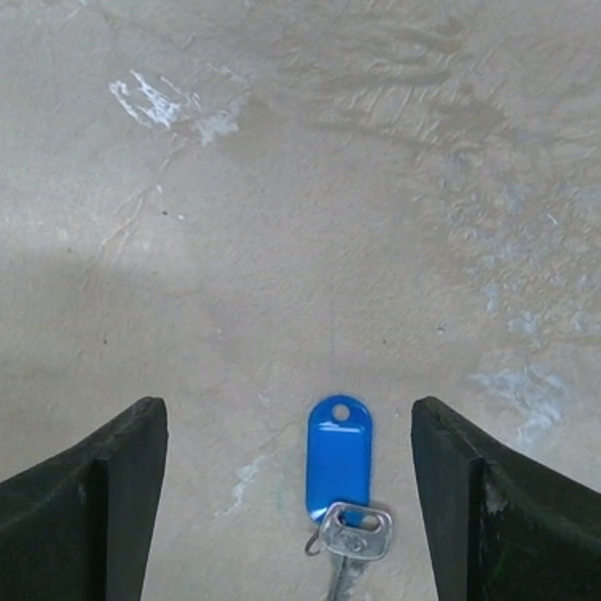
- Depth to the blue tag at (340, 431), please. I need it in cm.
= 21.4
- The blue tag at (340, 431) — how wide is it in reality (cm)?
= 2.2
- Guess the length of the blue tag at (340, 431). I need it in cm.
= 3.6
